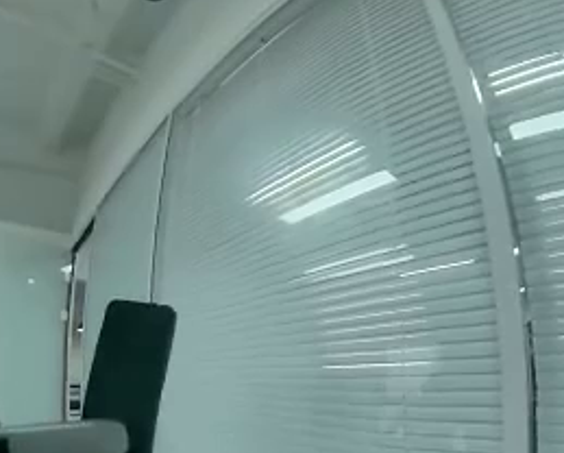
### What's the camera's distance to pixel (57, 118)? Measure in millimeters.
2819

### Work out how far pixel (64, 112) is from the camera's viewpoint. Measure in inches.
109.1

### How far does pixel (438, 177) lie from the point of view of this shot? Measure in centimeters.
50.6

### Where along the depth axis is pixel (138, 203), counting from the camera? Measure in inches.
60.2

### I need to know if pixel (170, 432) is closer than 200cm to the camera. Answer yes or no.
yes

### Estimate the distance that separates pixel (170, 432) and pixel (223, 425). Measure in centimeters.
29.4

